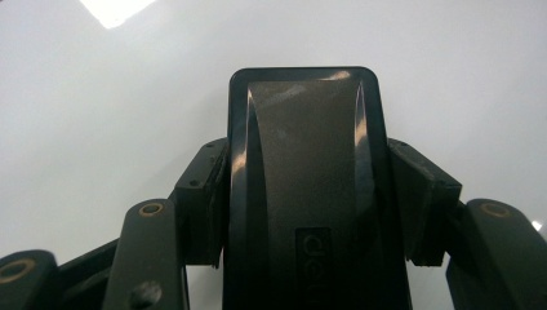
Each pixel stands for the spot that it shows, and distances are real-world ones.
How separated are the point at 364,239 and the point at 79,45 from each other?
188 millimetres

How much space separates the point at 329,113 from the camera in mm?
88

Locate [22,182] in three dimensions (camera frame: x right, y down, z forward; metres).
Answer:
(-0.128, 0.014, 0.141)

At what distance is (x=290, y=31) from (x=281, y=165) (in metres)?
0.111

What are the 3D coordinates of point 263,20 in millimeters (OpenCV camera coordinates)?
(-6, -81, 168)

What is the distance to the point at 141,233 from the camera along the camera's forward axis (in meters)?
0.060

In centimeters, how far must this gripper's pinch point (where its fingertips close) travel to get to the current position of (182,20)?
12.1

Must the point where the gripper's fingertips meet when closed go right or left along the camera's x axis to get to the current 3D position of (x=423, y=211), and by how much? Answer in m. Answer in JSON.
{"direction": "right", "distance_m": 0.028}

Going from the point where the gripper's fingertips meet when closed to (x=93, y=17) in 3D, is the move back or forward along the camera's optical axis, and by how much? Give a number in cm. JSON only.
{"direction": "forward", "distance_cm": 6.0}

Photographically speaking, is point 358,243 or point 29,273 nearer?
point 29,273

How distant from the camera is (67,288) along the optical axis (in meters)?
0.060

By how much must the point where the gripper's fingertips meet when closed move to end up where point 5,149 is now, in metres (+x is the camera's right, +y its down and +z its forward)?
(-0.151, -0.005, 0.035)

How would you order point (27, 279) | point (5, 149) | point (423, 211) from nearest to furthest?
1. point (27, 279)
2. point (423, 211)
3. point (5, 149)

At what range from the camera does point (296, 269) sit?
7.5 cm

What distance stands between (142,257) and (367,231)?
0.057 meters

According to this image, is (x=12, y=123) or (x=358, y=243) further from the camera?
(x=12, y=123)

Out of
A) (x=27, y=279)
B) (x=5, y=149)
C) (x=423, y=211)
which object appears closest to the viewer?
(x=27, y=279)

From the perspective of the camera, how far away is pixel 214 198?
0.076 metres

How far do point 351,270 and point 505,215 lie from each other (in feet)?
0.126

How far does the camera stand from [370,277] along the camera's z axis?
0.074 meters

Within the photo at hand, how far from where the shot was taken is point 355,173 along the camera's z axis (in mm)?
83

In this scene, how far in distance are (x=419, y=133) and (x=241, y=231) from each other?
0.113 meters

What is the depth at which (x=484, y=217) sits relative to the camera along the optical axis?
6.3 centimetres

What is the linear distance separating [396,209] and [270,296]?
0.043 metres

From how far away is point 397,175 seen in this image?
8.2 centimetres

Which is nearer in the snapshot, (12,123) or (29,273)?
(29,273)

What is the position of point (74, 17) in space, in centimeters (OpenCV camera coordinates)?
(-12.4, -8.5, 17.2)
